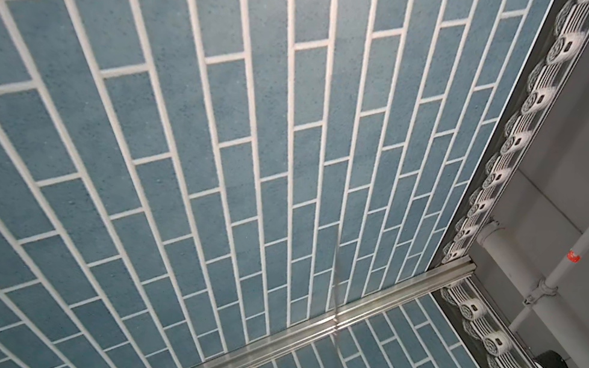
Q: Which is farther from the spot the photo was taken from, the spot at pixel x=226, y=37 or the spot at pixel x=37, y=263?
A: the spot at pixel x=37, y=263
Q: In terms of distance to the camera, which is greater: the spot at pixel x=576, y=52 or the spot at pixel x=152, y=172?
A: the spot at pixel x=576, y=52
Q: Is the spot at pixel x=359, y=8 in front of the spot at pixel x=29, y=365, as seen from the camera? (Y/N)
A: Y
Q: What's the 3D distance the spot at pixel x=37, y=263 to the spot at pixel x=414, y=180?
A: approximately 479 millimeters
Q: depth from camera for the spot at pixel x=414, y=180
A: approximately 597 millimeters
Q: What is the distance between the spot at pixel x=226, y=37 and the spot at pixel x=152, y=172, measured point to point?
A: approximately 152 millimeters
